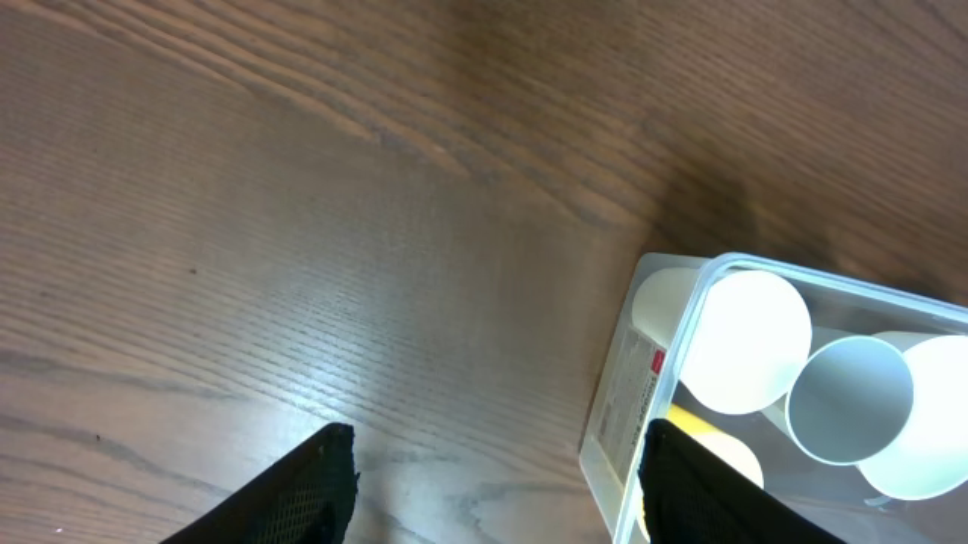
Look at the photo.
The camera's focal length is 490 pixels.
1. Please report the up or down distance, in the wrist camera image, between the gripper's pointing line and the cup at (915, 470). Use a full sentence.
The up/down move of the end effector in its own frame that lines it up with the cup at (915, 470) is 0.199 meters down.
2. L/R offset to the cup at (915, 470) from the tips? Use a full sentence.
The left-right offset of the cup at (915, 470) with respect to the end effector is 0.296 meters right.
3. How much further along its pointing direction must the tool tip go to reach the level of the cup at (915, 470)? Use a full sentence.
Along the gripper's pointing direction, the cup at (915, 470) lies ahead of the fingertips by 0.172 meters.
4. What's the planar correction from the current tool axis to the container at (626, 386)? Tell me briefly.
Move the gripper 0.087 meters right and 0.126 meters down.
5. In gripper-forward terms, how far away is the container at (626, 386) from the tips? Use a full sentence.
In the pointing direction, the distance still to close between the jaws and the container at (626, 386) is 0.173 meters.
